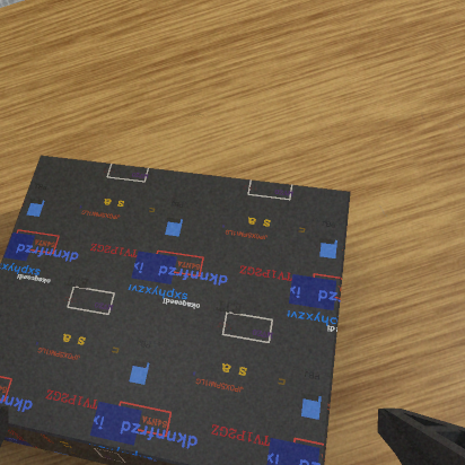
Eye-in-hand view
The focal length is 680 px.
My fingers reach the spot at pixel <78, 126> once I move 4cm to the left, 6cm up and 20cm forward.
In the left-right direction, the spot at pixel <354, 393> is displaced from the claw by 7cm to the right.
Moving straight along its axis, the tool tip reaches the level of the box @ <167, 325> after 10cm.
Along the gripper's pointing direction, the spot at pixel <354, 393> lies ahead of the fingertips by 11cm.
